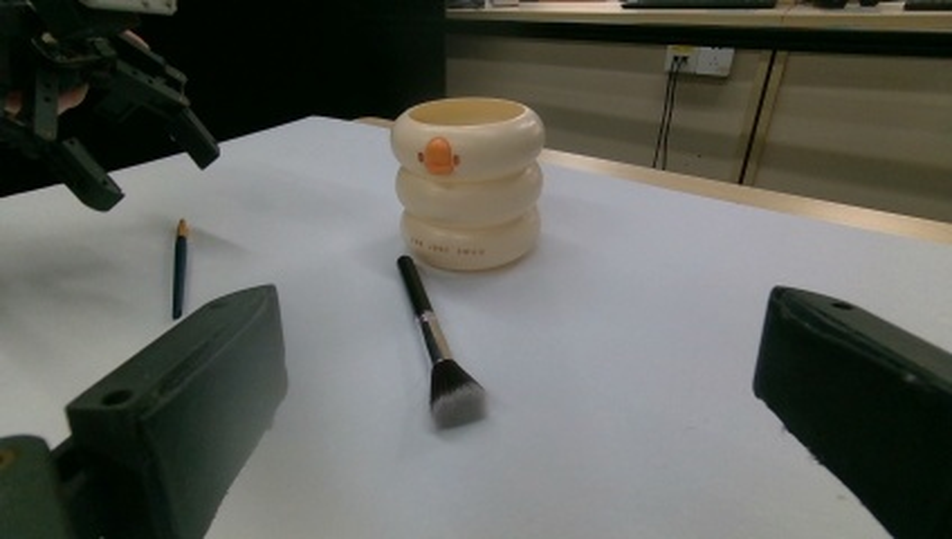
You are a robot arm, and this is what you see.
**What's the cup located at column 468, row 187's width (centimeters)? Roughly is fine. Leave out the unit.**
10

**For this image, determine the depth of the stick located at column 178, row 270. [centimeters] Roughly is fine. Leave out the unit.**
34

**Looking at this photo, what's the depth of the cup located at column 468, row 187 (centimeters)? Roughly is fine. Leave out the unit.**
30

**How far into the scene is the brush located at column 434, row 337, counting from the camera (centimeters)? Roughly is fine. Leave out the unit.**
26

